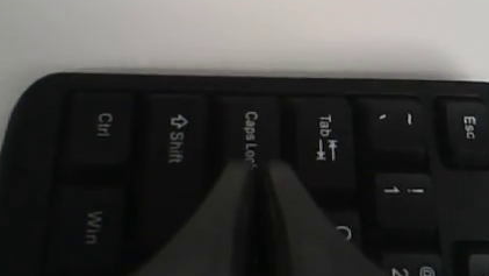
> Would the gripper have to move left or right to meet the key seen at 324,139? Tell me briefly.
Right!
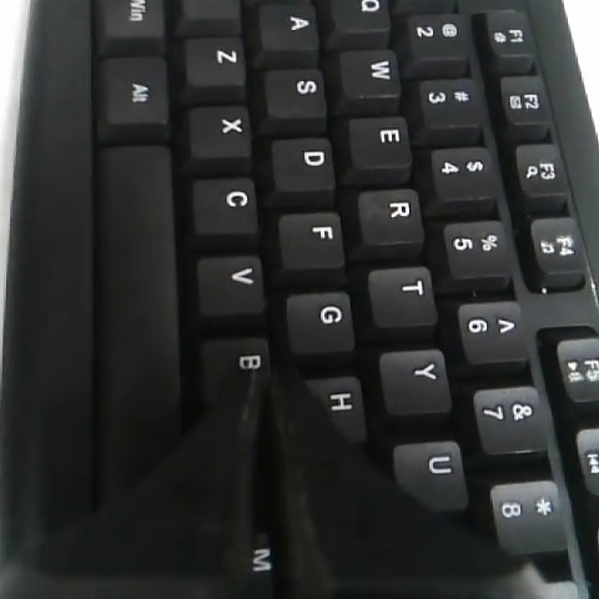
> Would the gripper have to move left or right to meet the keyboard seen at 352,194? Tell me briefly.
Right!
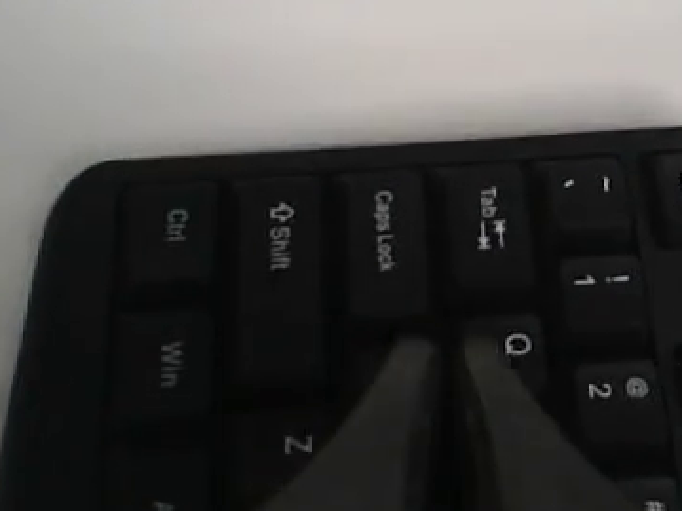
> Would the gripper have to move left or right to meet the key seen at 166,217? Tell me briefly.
Left!
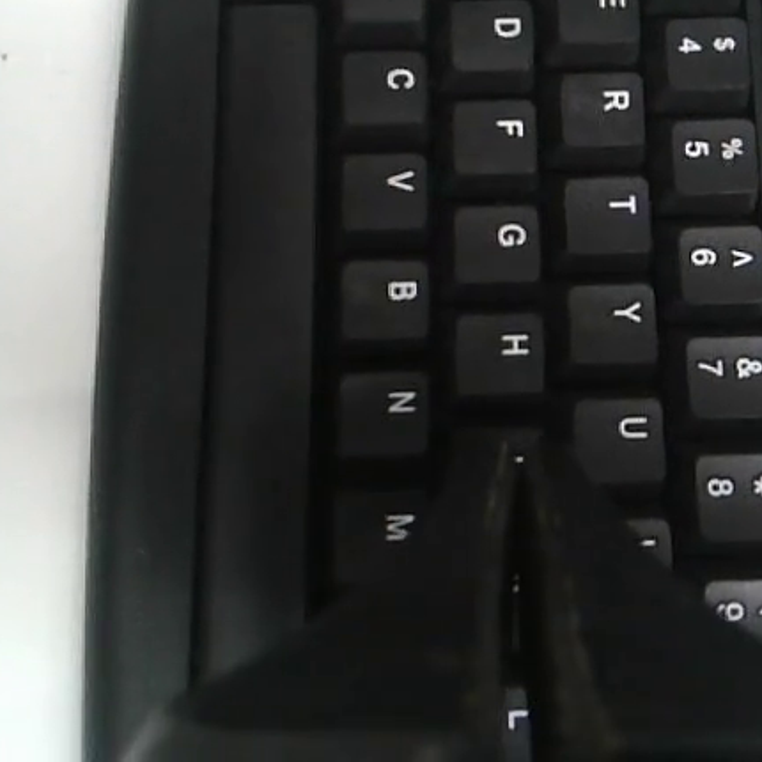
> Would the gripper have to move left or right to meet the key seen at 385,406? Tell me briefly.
Left!
